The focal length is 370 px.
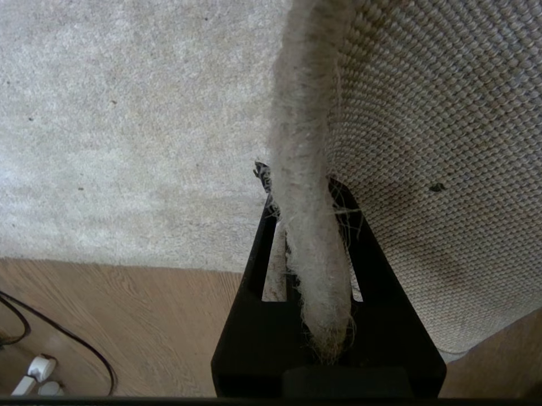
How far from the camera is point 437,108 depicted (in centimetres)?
11.6

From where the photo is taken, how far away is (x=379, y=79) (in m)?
0.11

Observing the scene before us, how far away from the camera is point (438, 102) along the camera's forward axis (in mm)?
116

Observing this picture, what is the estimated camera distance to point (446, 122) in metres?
0.12

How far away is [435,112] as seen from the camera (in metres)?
0.12
